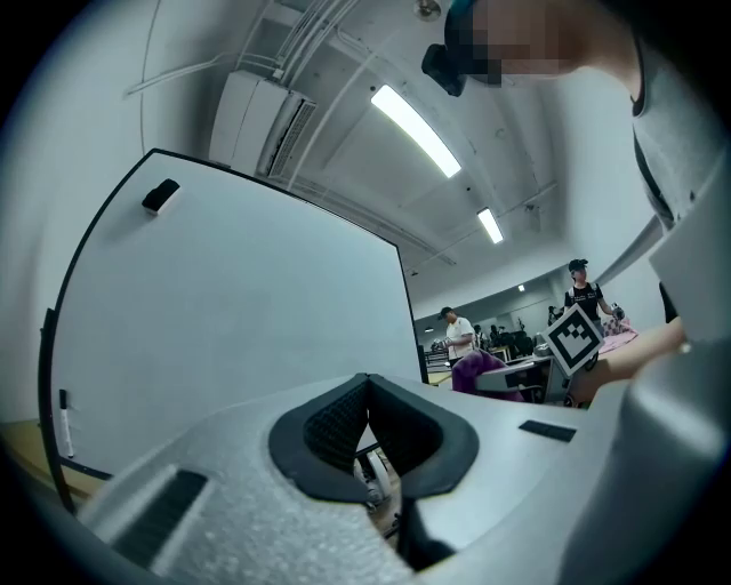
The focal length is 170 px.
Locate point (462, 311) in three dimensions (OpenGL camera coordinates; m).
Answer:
(2.831, -0.689, -4.625)

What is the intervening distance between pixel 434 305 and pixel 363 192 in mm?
3920

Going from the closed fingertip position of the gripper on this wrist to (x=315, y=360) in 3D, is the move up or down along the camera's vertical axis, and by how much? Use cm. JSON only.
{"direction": "down", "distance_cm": 14.1}

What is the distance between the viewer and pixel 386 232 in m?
3.350

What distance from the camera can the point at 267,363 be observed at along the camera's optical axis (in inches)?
13.77

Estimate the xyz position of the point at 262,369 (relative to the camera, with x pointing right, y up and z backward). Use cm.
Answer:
(-23.6, -18.7, -33.7)

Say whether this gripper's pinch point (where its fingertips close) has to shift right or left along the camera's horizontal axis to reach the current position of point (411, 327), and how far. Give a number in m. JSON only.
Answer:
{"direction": "right", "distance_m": 0.205}

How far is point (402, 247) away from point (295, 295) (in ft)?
12.145

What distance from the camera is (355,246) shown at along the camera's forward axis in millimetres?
718

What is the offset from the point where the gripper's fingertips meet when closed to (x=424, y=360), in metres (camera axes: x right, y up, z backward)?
(0.259, -0.277, -0.613)

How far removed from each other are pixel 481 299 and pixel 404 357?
4447 millimetres

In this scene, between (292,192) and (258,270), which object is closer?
(258,270)

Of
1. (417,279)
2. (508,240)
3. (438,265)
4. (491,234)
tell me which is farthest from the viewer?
(417,279)

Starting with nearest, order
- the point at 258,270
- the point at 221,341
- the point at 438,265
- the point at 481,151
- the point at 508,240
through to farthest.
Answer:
the point at 221,341 → the point at 258,270 → the point at 481,151 → the point at 508,240 → the point at 438,265

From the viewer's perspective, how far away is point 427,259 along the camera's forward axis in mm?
3910

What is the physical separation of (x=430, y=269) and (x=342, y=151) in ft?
13.730

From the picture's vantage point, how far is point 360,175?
7.078 feet

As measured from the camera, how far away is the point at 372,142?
1.720 meters

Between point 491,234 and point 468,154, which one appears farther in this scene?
point 491,234

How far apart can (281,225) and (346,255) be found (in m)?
0.262

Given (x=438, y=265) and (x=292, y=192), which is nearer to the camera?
(x=292, y=192)

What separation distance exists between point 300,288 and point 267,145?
1684 millimetres

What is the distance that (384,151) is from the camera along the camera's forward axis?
1843 mm

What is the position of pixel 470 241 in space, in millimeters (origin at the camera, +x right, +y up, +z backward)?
(2542, 1127, -3728)

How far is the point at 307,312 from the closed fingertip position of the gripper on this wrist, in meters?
0.398

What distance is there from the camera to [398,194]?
2519 mm

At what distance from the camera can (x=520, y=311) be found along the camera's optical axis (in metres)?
3.766
